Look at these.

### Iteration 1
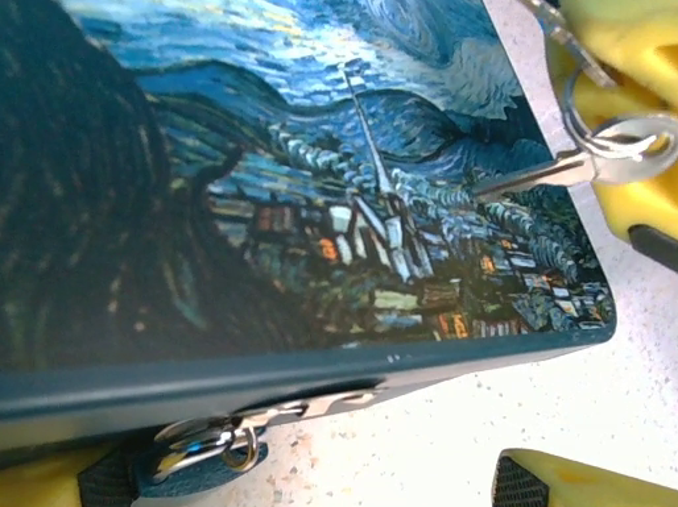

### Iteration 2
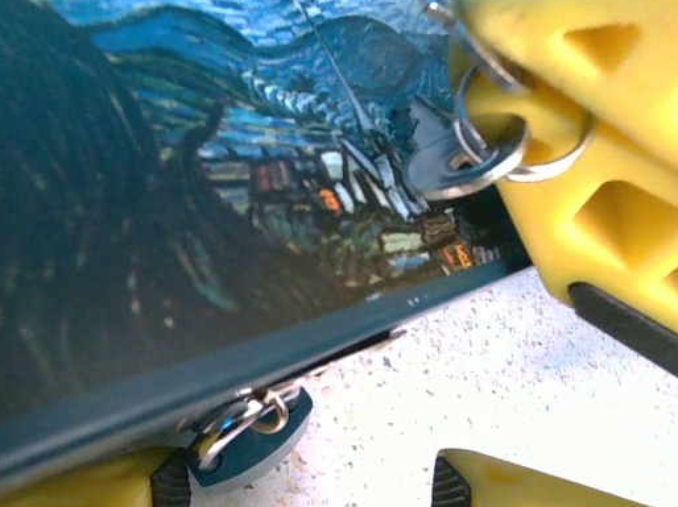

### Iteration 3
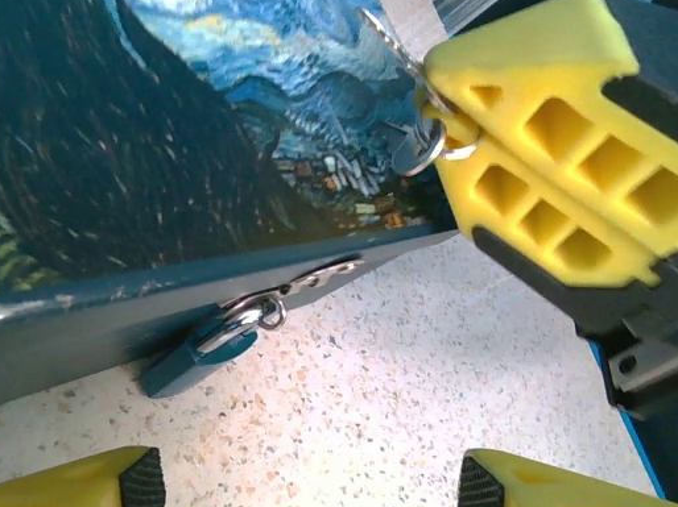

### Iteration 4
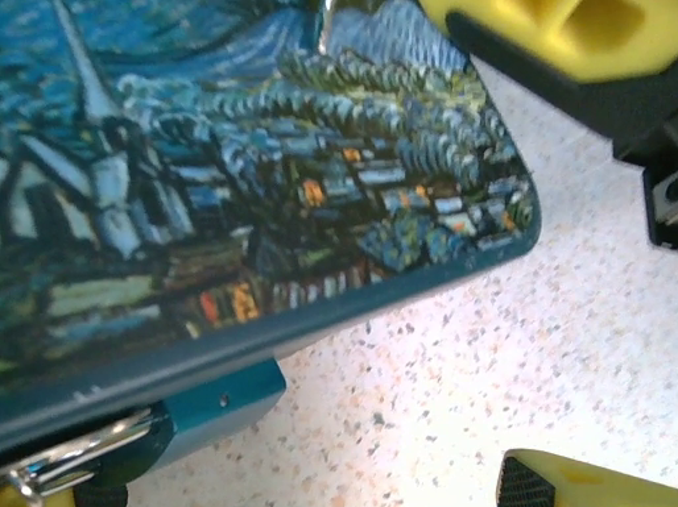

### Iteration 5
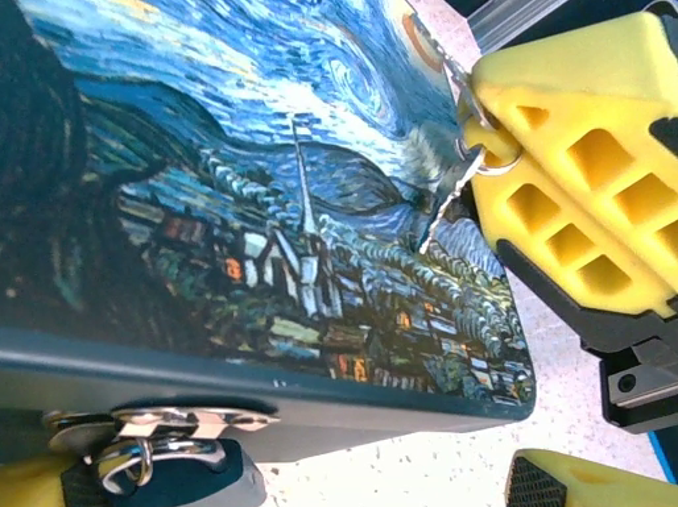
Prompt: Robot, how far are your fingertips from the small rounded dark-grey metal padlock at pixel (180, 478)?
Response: 23 mm

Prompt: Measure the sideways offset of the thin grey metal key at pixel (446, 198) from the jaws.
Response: 28 mm to the right

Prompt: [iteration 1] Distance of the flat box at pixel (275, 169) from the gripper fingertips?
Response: 58 mm

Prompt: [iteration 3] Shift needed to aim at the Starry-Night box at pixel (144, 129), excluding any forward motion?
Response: 24 mm to the left, then 60 mm up

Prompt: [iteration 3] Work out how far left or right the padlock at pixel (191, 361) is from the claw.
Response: 28 mm to the left

